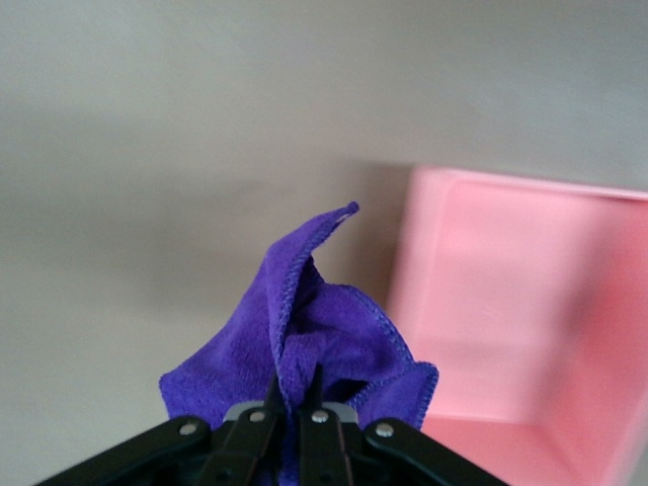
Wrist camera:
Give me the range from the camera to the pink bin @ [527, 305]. From the lens, the pink bin @ [527, 305] is about 0.432 m away.
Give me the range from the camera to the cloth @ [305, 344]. From the lens, the cloth @ [305, 344] is about 0.154 m away.
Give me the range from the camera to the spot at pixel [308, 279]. From the lens, the spot at pixel [308, 279] is about 0.191 m away.
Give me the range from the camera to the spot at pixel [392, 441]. From the lens, the spot at pixel [392, 441] is about 0.104 m away.
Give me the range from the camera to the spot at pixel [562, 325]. From the lens, the spot at pixel [562, 325] is about 0.442 m away.
